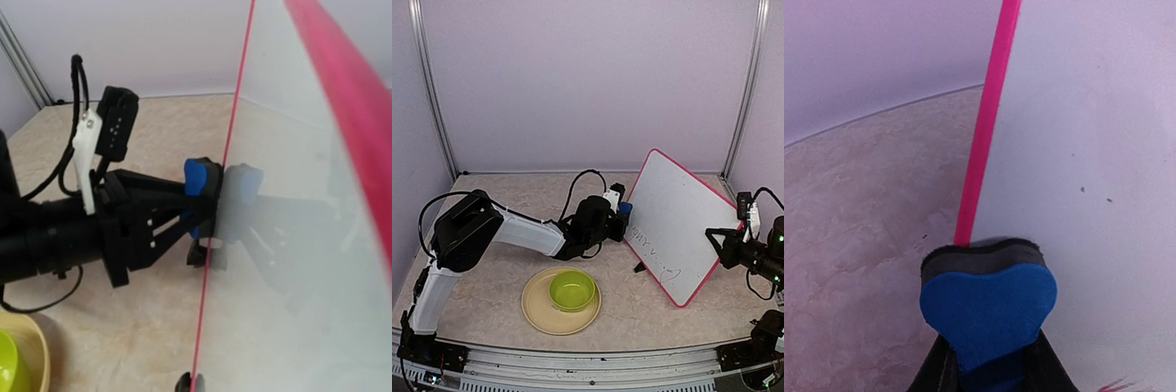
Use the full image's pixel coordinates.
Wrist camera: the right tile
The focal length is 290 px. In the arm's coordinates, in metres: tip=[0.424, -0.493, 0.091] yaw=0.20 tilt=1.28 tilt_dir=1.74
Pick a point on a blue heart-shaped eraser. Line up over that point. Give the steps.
Blue heart-shaped eraser: at (989, 314)
Going straight down, the gripper lands at: (990, 339)
Gap right in the image ≈ -0.002 m
Gap up in the image ≈ -0.001 m
Image right, in the arm's axes = (cos(yaw), sin(yaw)) = (cos(0.20), sin(0.20)) = (0.980, 0.199)
Image up, in the arm's axes = (-sin(yaw), cos(yaw)) = (-0.199, 0.980)
Move = gap right × image right + gap up × image up = -0.002 × (0.980, 0.199) + (-0.001) × (-0.199, 0.980) = (-0.002, -0.001) m
Goal = tip + move = (0.424, -0.493) + (-0.002, -0.001) = (0.422, -0.494) m
Length of the move = √((-0.002)² + (-0.001)²) = 0.002 m
Already lined up (within 0.02 m)? 0.002 < 0.02, so yes
